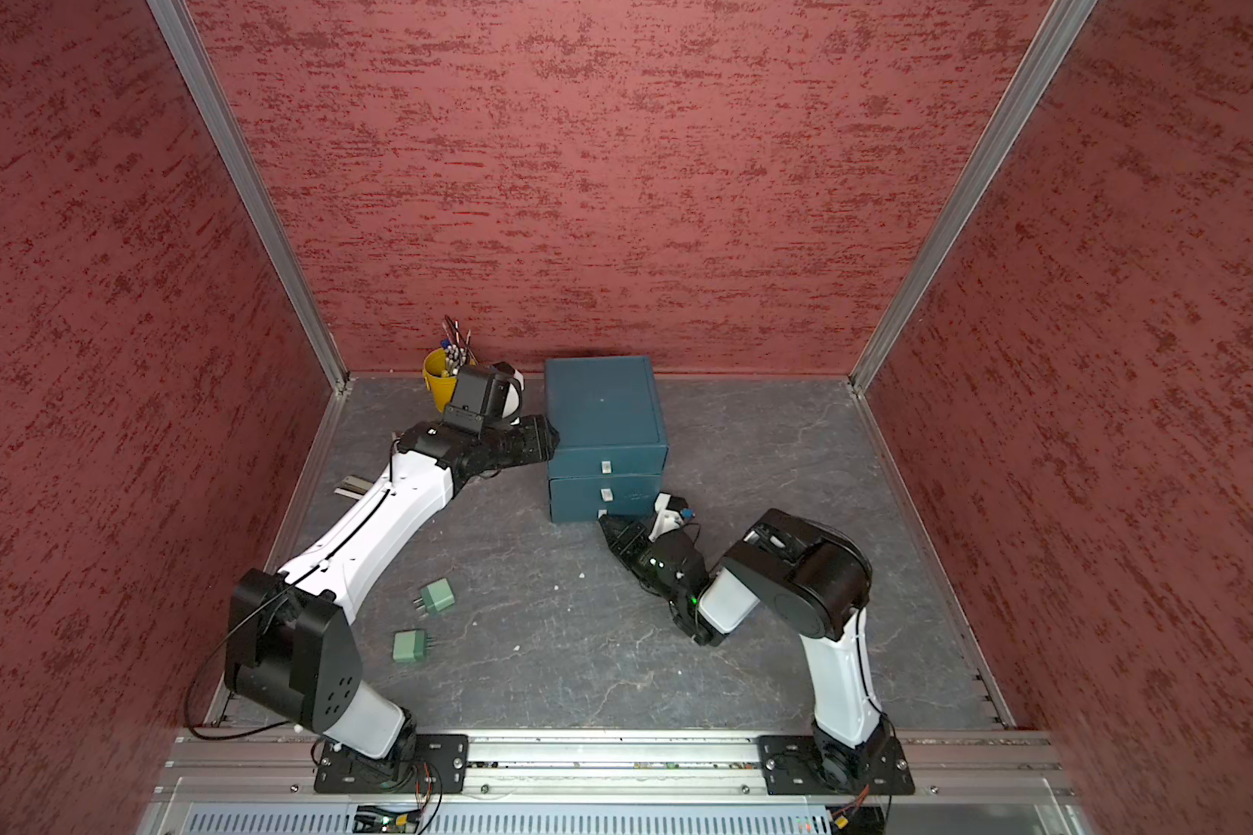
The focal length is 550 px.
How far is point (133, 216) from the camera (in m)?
0.692
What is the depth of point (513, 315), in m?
1.139
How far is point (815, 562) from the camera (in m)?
0.564
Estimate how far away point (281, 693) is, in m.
0.445
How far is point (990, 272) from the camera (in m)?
0.892
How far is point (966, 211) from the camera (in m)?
0.936
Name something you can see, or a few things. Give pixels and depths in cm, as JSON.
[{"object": "yellow pen bucket", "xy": [433, 363], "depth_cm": 113.0}, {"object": "pens in bucket", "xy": [459, 352], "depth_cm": 103.0}]
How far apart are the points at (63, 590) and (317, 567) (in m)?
0.378
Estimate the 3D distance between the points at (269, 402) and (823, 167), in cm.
104.6
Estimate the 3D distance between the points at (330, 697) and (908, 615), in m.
0.881
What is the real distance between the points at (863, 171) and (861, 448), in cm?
52.8
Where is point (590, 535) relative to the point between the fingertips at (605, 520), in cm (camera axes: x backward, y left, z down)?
-1.8, 2.6, 3.0
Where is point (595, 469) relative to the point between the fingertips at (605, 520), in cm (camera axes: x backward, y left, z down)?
11.1, 2.3, -9.8
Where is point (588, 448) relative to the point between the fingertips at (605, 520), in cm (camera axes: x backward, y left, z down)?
13.3, 3.4, -13.2
